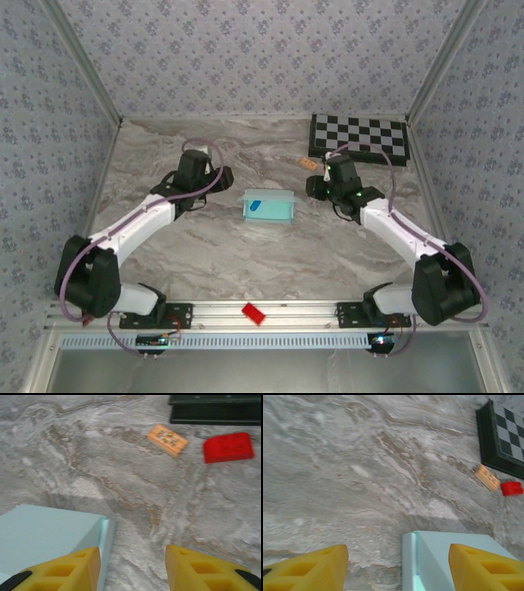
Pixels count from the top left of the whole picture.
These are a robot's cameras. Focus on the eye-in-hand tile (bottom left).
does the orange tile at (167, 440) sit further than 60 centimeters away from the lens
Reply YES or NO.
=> NO
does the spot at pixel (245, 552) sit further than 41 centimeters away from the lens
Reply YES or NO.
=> NO
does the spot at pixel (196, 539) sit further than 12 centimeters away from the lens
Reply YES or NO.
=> YES
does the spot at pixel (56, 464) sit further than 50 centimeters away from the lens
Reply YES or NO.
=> NO
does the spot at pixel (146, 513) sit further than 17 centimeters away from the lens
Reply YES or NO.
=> YES
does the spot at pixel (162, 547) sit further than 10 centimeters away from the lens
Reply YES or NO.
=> YES
